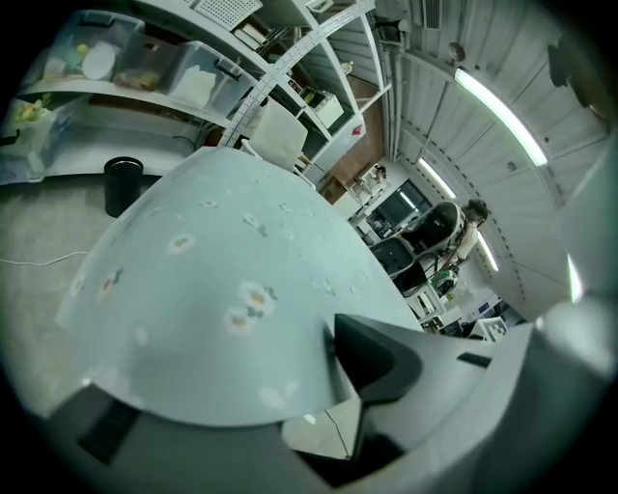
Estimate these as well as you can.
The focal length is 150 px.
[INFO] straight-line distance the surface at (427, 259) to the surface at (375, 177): 241 cm
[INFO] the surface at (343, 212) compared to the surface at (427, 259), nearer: the surface at (427, 259)
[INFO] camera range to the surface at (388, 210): 453 cm
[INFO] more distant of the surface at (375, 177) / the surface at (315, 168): the surface at (375, 177)
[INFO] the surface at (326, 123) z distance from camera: 117 cm
